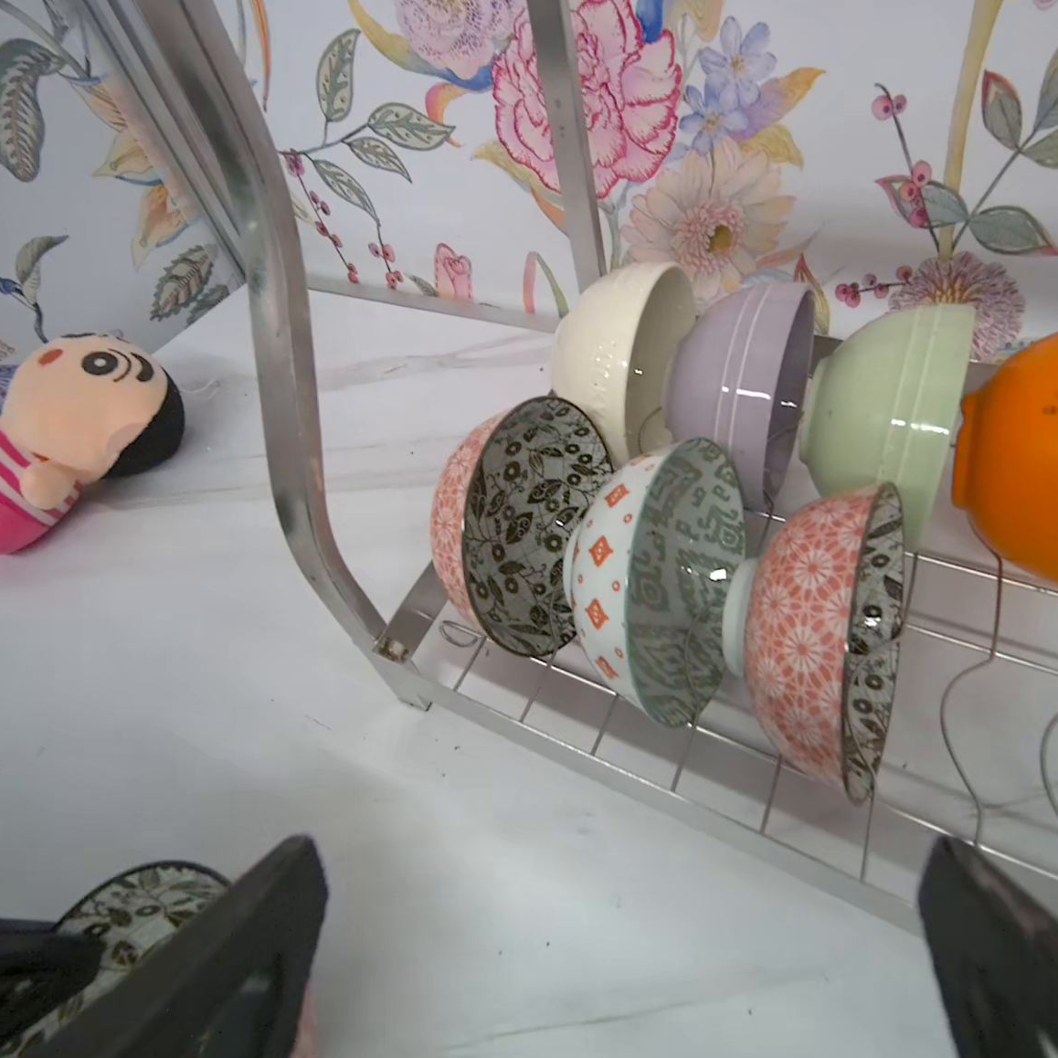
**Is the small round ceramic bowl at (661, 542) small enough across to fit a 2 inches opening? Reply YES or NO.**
NO

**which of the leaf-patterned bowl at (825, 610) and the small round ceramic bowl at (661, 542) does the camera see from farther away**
the small round ceramic bowl

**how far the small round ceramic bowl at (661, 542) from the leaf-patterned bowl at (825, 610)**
roughly 6.4 centimeters

